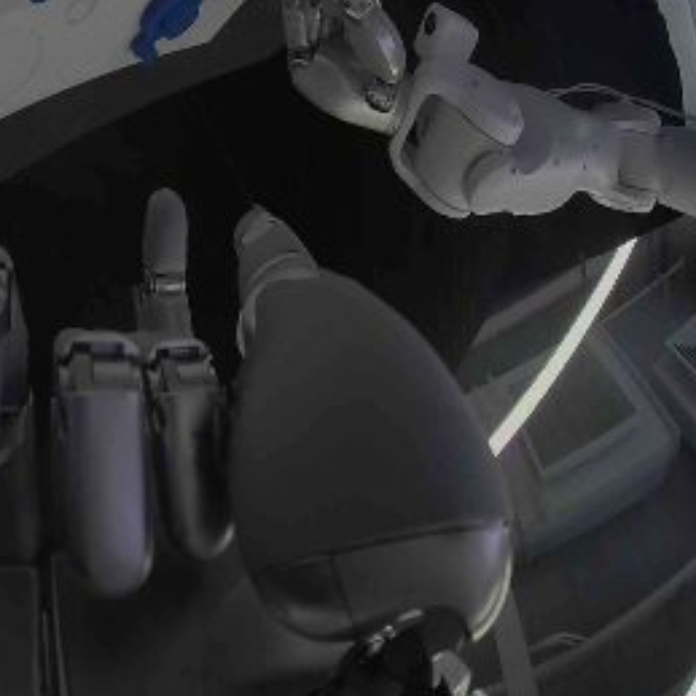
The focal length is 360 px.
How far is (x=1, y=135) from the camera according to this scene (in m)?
0.184

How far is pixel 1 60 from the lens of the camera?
0.381 feet

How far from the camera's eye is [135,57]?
0.871ft

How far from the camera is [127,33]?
0.216 m

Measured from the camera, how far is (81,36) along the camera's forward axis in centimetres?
16.8

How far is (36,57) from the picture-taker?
0.144 metres

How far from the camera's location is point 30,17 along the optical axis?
112mm
